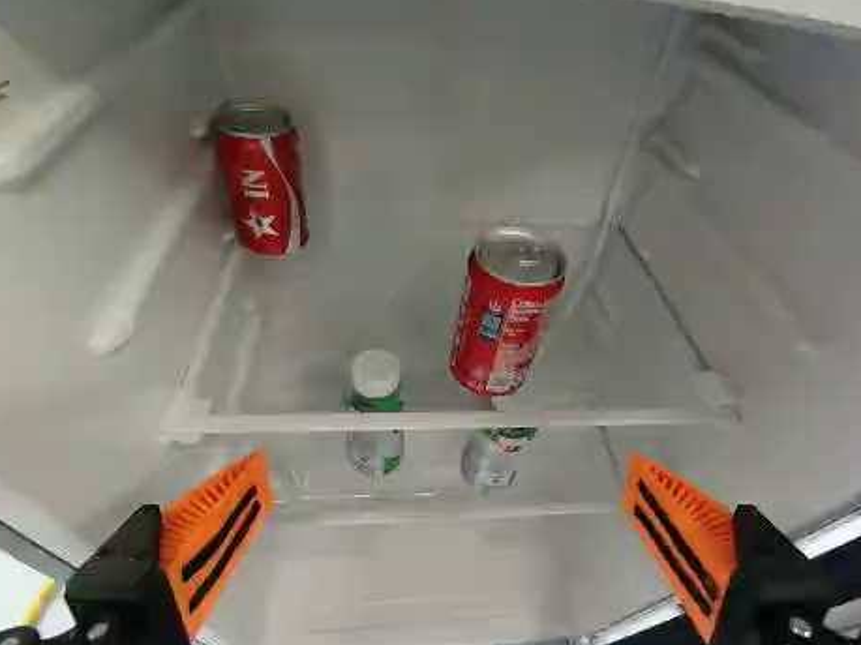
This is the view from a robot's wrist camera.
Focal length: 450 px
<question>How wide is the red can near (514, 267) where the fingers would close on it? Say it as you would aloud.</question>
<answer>five centimetres</answer>
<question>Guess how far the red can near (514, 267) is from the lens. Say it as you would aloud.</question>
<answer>twenty-five centimetres</answer>
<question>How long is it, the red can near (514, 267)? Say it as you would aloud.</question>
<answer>eleven centimetres</answer>
